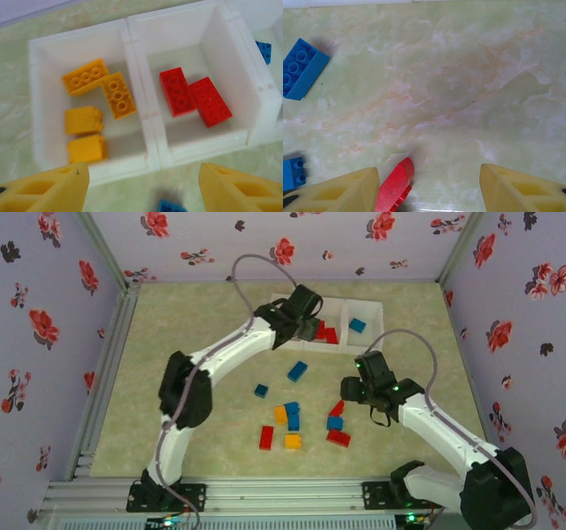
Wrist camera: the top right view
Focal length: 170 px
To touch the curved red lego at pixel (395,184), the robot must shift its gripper 1.1 in left, 2.1 in down and 1.5 in forward.
